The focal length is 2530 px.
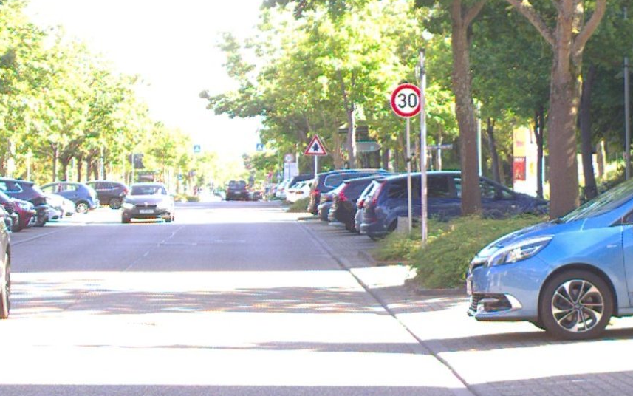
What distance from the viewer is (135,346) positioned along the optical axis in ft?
76.1

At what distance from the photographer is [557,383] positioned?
1903 centimetres

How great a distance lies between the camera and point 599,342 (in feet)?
75.4

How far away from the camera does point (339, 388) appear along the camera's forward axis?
18922mm

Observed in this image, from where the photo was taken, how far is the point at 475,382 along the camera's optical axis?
65.4 feet

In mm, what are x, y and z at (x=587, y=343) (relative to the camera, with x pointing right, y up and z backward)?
(2447, -1304, -22867)

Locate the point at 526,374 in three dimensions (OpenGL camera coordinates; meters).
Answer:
(1.65, -1.39, -19.97)

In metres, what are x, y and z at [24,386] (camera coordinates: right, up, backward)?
(-2.16, -1.37, -18.63)

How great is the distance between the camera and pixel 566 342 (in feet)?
75.9

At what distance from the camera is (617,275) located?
23081 millimetres

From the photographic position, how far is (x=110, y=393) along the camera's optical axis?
18.1 m

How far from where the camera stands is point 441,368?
21.1 m
